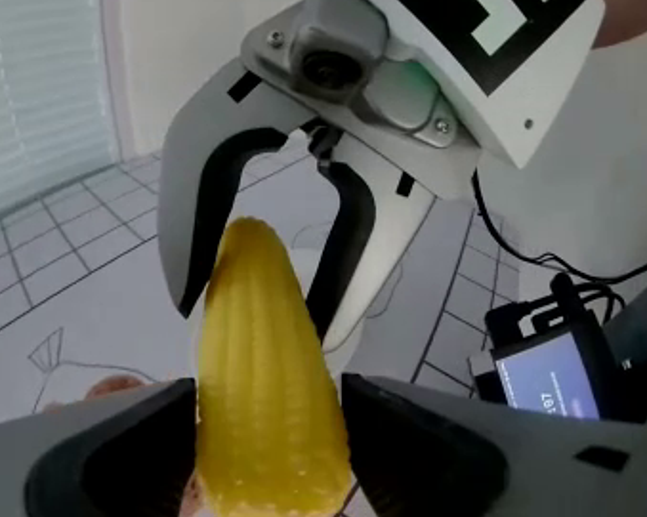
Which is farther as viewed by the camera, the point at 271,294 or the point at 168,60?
the point at 168,60

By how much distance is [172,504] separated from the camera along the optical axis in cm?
6.1

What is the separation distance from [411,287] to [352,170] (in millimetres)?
220

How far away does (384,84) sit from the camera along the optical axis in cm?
8.6

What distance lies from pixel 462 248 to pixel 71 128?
23.46 inches

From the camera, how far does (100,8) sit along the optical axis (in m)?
0.248

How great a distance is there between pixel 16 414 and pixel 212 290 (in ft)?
0.654

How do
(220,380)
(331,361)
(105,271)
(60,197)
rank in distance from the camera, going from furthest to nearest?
(60,197) > (105,271) > (331,361) > (220,380)

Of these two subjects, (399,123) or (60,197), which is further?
(60,197)

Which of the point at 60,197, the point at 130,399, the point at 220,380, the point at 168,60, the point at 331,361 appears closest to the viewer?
the point at 130,399

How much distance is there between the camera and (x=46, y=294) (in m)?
0.196

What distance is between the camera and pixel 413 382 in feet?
0.730

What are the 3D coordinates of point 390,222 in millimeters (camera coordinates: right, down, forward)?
(26, -14, 112)

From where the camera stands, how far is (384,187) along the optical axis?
0.356 ft

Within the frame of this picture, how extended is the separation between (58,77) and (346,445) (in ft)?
1.725

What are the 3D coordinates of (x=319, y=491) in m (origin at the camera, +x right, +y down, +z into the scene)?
(0.002, 0.062, 0.067)

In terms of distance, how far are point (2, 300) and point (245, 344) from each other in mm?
293

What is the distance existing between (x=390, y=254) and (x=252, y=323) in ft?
0.195

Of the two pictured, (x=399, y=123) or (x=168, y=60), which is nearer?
(x=399, y=123)

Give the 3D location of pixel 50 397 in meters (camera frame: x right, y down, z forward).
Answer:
(-0.192, 0.108, 0.141)

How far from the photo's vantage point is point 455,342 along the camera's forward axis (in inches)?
10.23

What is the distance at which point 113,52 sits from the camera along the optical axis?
0.299 meters

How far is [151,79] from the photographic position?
1.231 feet
